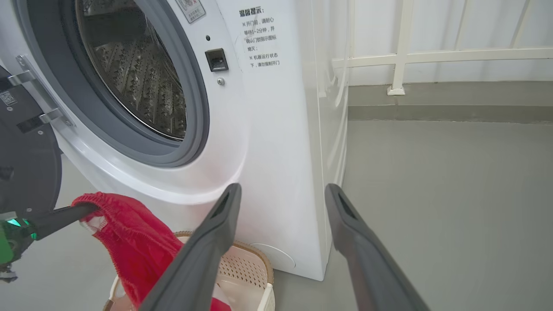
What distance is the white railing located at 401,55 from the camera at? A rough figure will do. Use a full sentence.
The estimated depth of the white railing located at 401,55 from the camera is 92 centimetres.
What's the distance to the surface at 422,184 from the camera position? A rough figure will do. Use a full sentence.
Measured from the camera, the surface at 422,184 is 67 centimetres away.
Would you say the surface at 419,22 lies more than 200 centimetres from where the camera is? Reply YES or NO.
NO
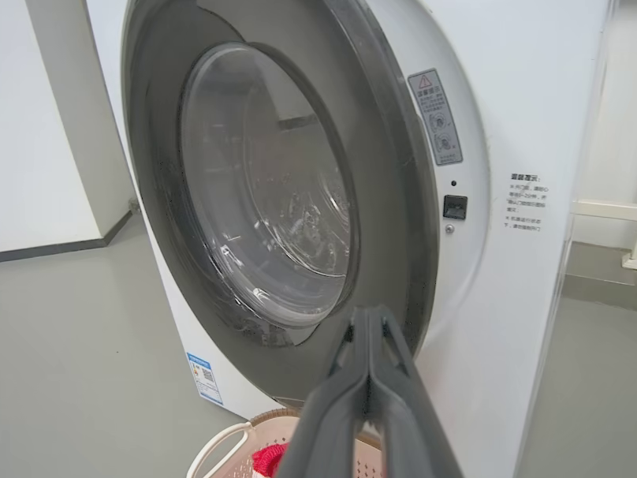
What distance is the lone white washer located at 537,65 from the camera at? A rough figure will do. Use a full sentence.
The estimated depth of the lone white washer located at 537,65 from the camera is 29 centimetres.
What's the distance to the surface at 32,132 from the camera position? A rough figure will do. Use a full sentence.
Measured from the camera, the surface at 32,132 is 175 centimetres away.
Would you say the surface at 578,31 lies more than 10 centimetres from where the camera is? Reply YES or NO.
YES
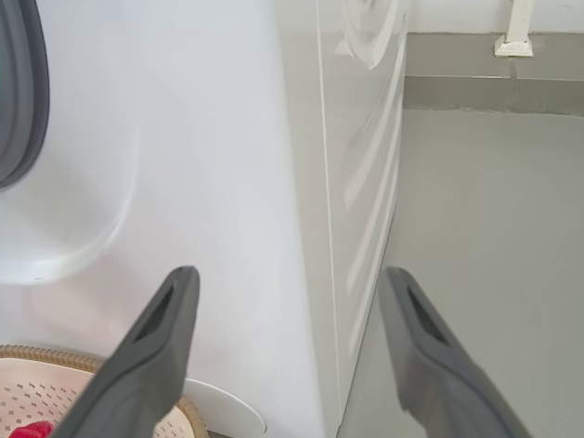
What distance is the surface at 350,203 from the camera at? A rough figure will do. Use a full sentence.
The estimated depth of the surface at 350,203 from the camera is 36 centimetres.
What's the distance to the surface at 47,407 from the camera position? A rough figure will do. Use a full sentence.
Measured from the camera, the surface at 47,407 is 46 centimetres away.
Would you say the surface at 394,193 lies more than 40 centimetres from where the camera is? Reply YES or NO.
YES
